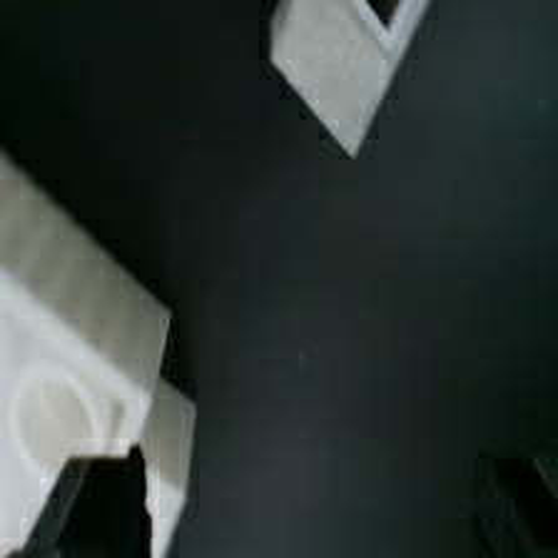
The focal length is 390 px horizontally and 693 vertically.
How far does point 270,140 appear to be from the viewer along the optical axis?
0.480ft

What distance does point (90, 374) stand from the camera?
135 millimetres

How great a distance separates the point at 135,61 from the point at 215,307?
0.201 feet

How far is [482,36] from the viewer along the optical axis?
140mm

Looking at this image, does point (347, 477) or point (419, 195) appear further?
point (347, 477)

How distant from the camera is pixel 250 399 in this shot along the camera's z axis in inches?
7.05

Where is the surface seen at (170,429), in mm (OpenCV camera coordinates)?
(-46, 36, 163)

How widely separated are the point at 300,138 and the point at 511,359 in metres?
0.11

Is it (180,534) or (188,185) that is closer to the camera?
(188,185)

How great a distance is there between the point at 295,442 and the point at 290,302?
4.4 centimetres

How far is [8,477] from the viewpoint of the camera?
18.0 cm

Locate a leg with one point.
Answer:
(345, 56)

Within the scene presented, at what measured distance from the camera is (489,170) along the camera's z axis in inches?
6.04

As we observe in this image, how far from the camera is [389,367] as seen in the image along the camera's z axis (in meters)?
0.18

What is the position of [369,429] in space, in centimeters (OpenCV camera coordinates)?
(4.1, 4.1, 18.7)

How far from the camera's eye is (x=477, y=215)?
6.24 inches

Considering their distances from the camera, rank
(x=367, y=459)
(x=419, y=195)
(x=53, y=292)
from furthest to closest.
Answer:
(x=367, y=459), (x=419, y=195), (x=53, y=292)

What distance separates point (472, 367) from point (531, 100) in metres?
0.07

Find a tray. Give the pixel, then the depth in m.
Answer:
(63,312), 0.132 m
